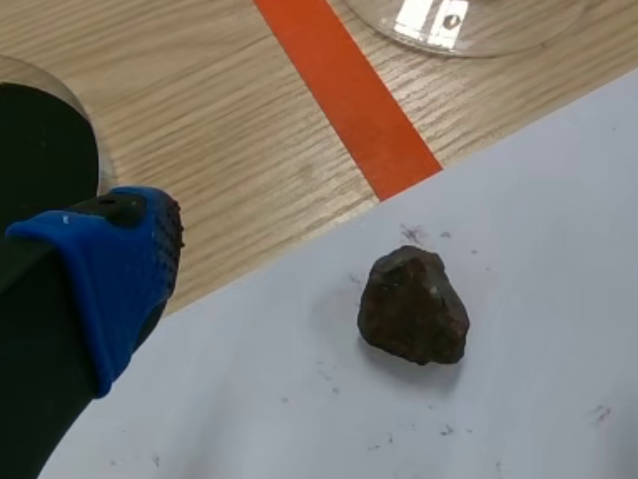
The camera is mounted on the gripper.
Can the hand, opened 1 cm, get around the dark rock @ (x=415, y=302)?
Nope

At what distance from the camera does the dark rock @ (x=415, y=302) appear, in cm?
14.8

